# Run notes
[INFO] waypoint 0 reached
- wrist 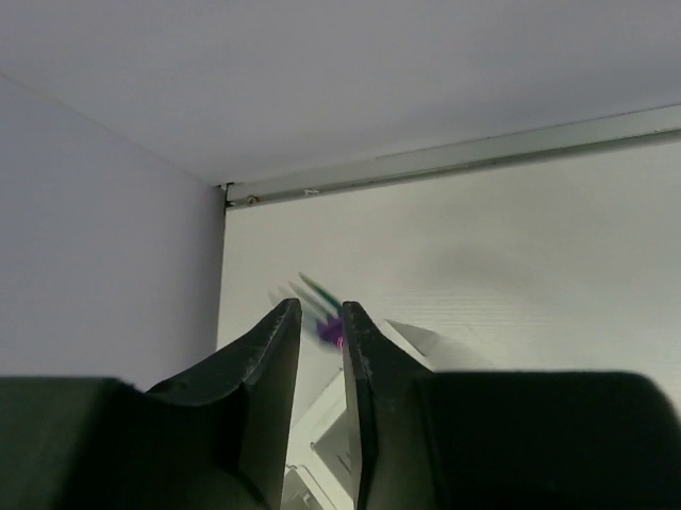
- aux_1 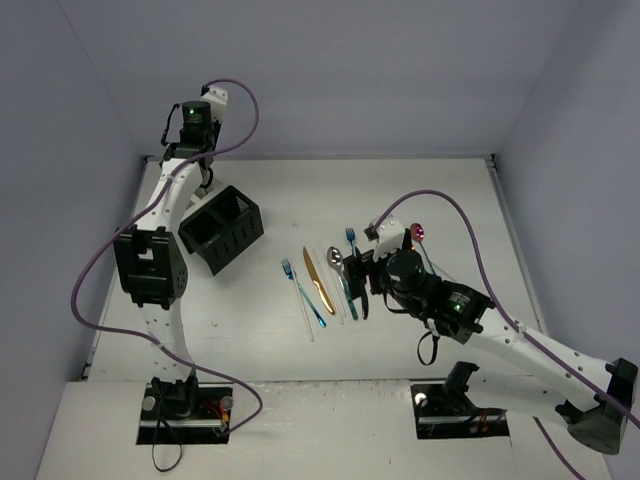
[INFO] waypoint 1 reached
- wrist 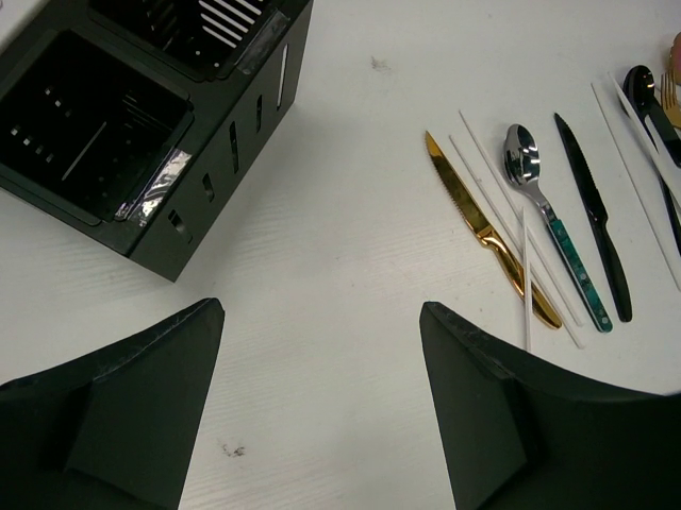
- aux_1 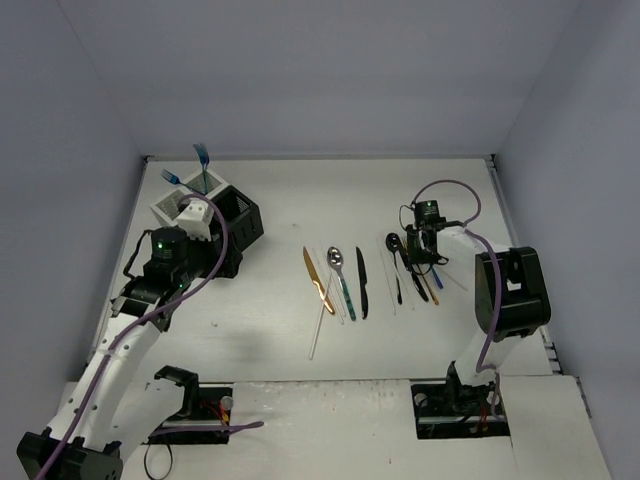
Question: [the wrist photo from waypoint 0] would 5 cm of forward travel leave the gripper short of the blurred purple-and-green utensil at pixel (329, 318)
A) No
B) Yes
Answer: B) Yes

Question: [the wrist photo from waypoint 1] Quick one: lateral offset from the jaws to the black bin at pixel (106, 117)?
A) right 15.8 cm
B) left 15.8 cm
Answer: B) left 15.8 cm

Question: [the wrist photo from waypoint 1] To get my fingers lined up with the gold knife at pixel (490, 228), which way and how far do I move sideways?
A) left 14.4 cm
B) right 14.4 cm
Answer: B) right 14.4 cm

